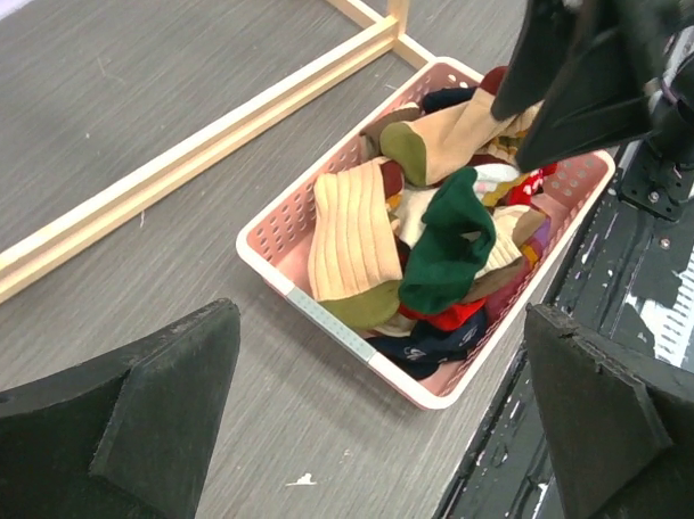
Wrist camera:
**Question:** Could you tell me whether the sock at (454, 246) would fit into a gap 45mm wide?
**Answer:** No.

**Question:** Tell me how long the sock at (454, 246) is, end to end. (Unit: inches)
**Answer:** Approx. 3.9in.

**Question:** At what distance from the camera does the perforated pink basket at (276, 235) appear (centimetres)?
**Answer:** Approx. 42.9cm.

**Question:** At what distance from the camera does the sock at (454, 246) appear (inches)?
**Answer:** Approx. 15.6in.

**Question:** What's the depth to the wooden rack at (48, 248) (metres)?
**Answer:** Approx. 0.425m.

